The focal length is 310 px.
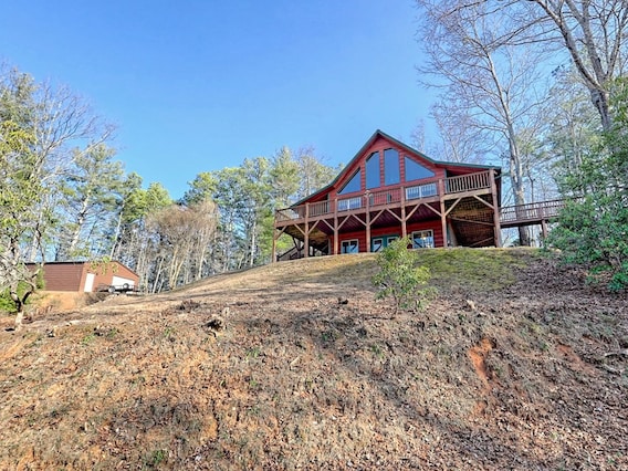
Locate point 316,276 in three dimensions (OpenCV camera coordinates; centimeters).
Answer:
(10, 147, 1087)

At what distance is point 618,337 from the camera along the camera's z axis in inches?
185

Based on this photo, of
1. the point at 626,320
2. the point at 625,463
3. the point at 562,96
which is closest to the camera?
the point at 625,463

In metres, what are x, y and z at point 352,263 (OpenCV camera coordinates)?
(1.51, 1.12, 12.15)

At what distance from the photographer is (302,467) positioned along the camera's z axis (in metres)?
2.88

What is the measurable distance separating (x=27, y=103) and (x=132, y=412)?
18.5m

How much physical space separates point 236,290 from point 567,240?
886cm

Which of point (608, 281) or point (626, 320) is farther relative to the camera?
point (608, 281)

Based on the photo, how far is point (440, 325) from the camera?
498cm

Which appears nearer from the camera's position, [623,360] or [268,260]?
[623,360]

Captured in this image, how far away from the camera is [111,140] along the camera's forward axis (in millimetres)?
16745

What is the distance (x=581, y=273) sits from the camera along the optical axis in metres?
7.51

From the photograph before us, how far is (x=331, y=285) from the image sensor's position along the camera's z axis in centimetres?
907

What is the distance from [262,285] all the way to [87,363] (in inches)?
245

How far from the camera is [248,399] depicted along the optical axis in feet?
11.7

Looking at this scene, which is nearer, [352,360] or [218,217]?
[352,360]

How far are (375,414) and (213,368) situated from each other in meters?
2.10

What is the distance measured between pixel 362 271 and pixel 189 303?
585cm

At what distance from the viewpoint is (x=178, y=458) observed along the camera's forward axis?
293 centimetres

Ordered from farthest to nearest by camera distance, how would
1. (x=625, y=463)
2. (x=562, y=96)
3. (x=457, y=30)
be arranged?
1. (x=562, y=96)
2. (x=457, y=30)
3. (x=625, y=463)

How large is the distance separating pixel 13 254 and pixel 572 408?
419 inches

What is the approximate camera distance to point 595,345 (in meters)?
4.62

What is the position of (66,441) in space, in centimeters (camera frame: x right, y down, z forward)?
(-246, 205, 311)
